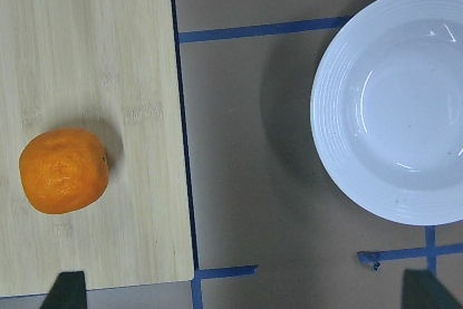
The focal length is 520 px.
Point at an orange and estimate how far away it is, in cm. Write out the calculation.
Pixel: (64, 161)
Endpoints: (21, 180), (106, 161)
Apparent size = √((106 − 21)² + (180 − 161)²) = 87 px
True size ≈ 7.3 cm
Depth = focal length × true size ÷ apparent size = 520 × 7.3 ÷ 87 = 43.6 cm
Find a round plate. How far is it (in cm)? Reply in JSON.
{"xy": [431, 94], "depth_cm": 50.7}
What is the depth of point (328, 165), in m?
0.485
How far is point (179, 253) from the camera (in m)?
0.509
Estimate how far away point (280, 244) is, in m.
0.522
